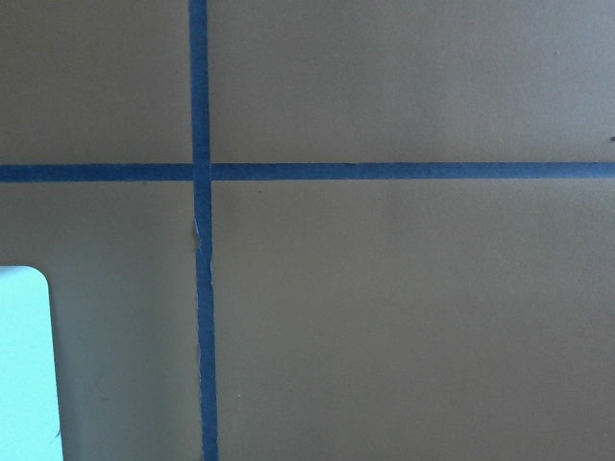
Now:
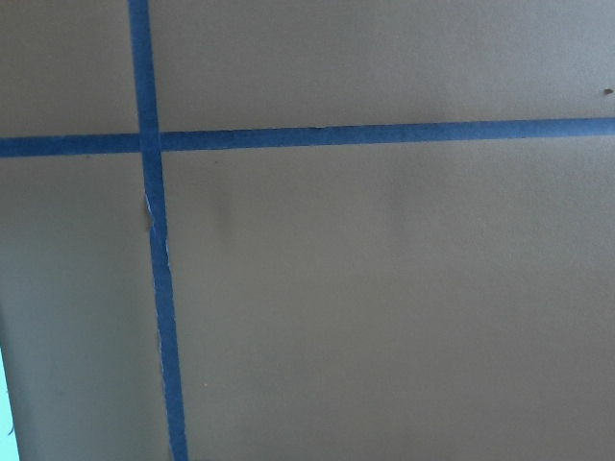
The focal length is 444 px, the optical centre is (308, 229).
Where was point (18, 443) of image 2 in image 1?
[63, 445]
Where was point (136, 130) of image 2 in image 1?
[190, 160]
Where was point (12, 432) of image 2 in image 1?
[58, 434]
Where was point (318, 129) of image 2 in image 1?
[352, 164]
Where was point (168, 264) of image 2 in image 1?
[211, 282]
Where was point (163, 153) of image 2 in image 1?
[213, 182]
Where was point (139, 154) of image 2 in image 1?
[192, 182]
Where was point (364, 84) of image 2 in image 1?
[395, 126]
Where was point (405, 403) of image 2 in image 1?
[423, 420]
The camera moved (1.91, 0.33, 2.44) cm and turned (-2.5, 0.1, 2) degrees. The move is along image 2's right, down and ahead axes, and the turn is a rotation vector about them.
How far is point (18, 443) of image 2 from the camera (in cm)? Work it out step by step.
In image 1: (63, 445)
Lens distortion: small
Without the rotation = (63, 445) rotated by (2.5, -0.1, -2) degrees = (74, 430)
Shift in x = 74 - 18 = 56 px
Pixels from centre = 74 - 308 = -234 px
Depth = (focal length * move right - pixels from centre * move ahead) / shift = (444 * 1.91 - (-234) * 2.44) / 56 = (848.04 - (-570.96)) / 56 = 1419 / 56 = 25.3 cm
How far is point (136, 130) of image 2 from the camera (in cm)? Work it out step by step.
In image 1: (190, 160)
Lens distortion: small
Without the rotation = (190, 160) rotated by (2.5, -0.1, -2) degrees = (186, 144)
Shift in x = 186 - 136 = 50 px
Pixels from centre = 186 - 308 = -122 px
Depth = (focal length * move right - pixels from centre * move ahead) / shift = (444 * 1.91 - (-122) * 2.44) / 50 = (848.04 - (-297.68)) / 50 = 1145.72 / 50 = 22.9 cm
